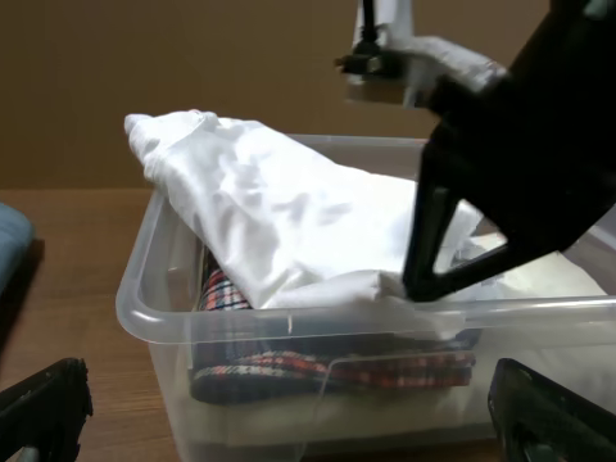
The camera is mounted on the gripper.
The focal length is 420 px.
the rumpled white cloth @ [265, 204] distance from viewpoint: 27.4 cm
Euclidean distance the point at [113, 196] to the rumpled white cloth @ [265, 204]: 37.4 cm
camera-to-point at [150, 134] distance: 27.2 cm
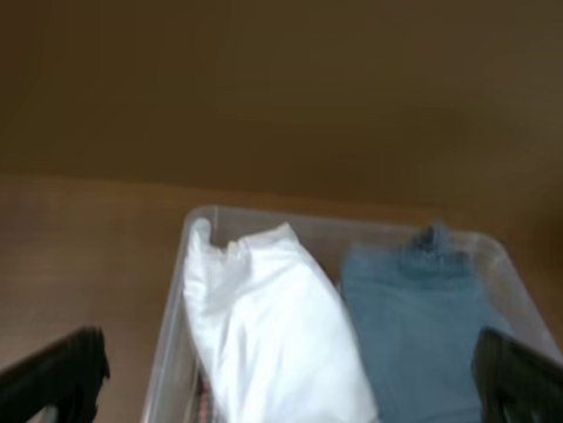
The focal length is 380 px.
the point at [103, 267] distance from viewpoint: 51.6 cm
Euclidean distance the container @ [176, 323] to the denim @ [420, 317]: 24.3 cm
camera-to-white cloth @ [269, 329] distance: 34.8 cm
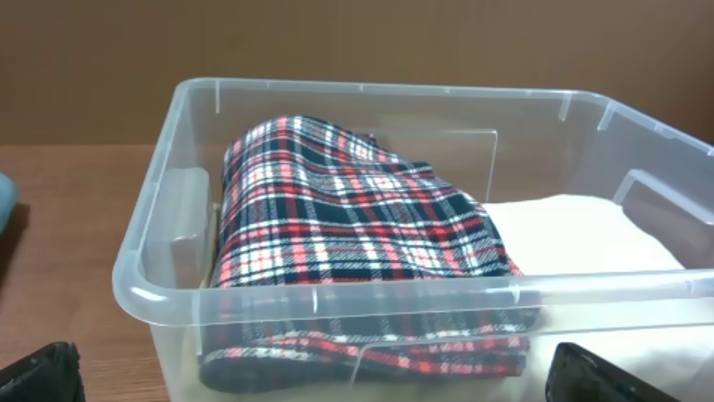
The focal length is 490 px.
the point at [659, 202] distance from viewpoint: 39.6 cm
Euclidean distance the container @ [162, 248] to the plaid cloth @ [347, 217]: 11.0 cm
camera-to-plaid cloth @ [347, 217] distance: 28.5 cm
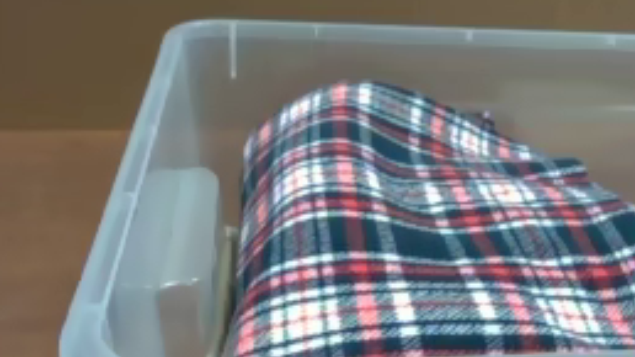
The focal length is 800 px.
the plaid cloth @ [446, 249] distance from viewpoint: 28.0 cm
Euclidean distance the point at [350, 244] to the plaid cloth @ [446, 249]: 3.6 cm
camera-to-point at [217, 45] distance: 40.1 cm
